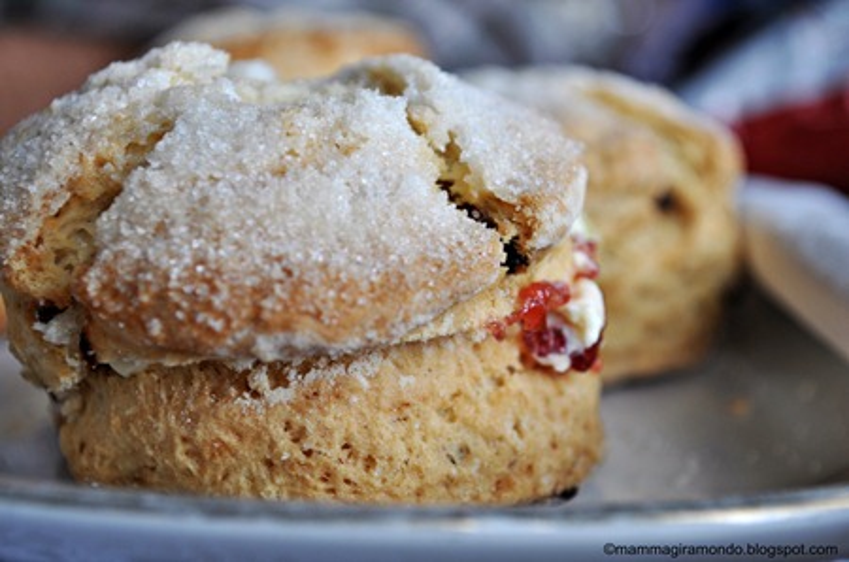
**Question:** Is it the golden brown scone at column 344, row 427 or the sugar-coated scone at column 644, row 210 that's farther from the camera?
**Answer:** the sugar-coated scone

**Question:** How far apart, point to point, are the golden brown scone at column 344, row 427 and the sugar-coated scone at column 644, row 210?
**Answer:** about 0.099 meters

